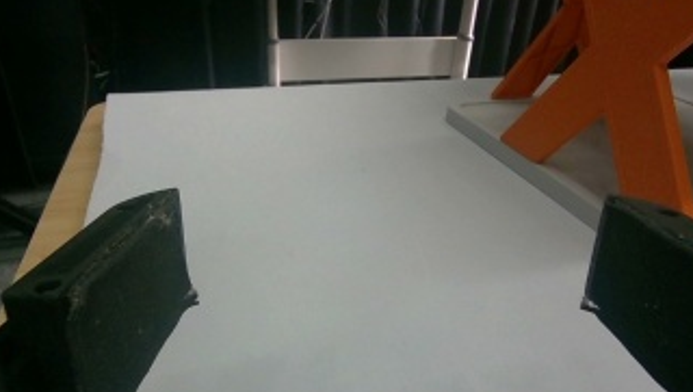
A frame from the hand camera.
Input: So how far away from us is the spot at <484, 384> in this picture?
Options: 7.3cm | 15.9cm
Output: 15.9cm
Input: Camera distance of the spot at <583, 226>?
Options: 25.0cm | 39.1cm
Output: 25.0cm
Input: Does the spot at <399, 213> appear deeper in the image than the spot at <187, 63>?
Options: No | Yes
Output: No
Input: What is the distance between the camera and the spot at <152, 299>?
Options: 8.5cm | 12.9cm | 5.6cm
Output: 8.5cm
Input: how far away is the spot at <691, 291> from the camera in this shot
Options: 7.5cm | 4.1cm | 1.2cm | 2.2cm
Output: 7.5cm
